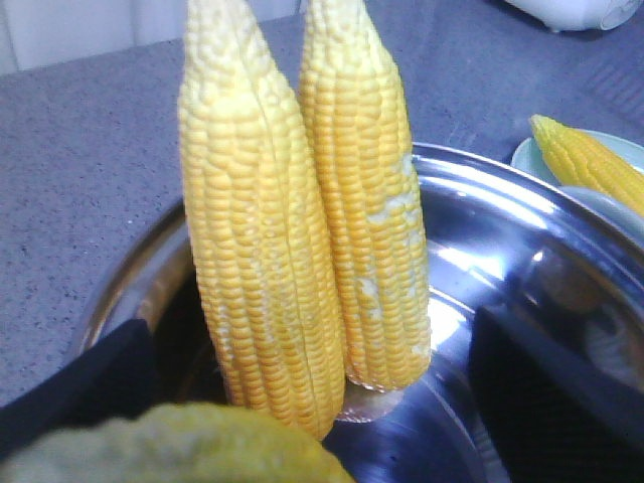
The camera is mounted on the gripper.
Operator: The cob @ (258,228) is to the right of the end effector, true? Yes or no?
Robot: no
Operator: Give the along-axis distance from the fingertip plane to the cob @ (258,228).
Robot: ~4.2 cm
